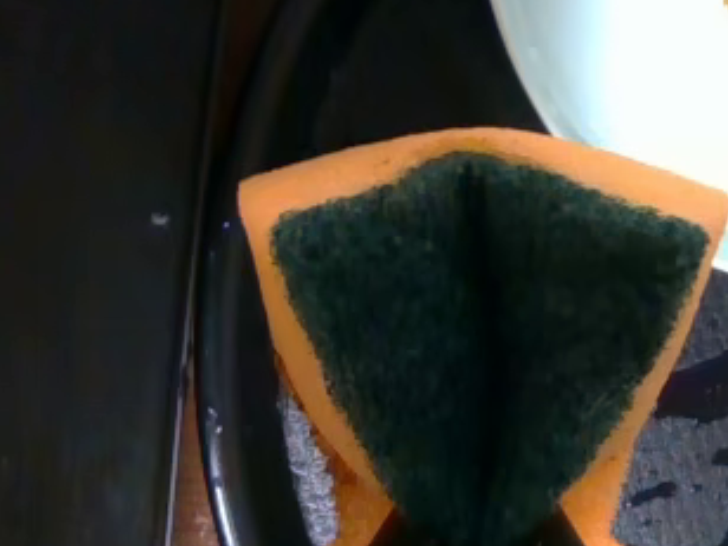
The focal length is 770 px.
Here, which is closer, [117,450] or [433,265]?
[433,265]

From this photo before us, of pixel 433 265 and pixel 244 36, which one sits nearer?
pixel 433 265

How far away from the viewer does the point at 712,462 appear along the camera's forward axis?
0.659 feet

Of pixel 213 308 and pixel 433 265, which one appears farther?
pixel 213 308

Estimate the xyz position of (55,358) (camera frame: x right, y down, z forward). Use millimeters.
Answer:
(-70, 19, 190)

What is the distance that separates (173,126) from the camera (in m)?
0.185

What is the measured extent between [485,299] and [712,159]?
0.136 metres

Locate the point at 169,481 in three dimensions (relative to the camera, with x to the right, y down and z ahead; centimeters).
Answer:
(-4.6, 5.0, 19.3)

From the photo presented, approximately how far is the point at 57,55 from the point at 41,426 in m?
0.086

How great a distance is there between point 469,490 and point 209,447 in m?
0.113

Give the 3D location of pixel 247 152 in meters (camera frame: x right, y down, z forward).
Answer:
(-0.025, -0.027, 0.175)

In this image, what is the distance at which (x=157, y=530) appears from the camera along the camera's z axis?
19.4 centimetres

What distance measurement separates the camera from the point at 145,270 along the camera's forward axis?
188mm

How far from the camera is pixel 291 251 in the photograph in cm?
8.2

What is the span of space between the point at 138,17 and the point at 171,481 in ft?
0.358

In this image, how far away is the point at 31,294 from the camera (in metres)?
0.188

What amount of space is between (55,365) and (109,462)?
2.6cm

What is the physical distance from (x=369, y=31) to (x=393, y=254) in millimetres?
120

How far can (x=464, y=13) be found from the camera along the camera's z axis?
0.612ft

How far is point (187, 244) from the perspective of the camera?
0.188 meters

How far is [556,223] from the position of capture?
7.9 cm
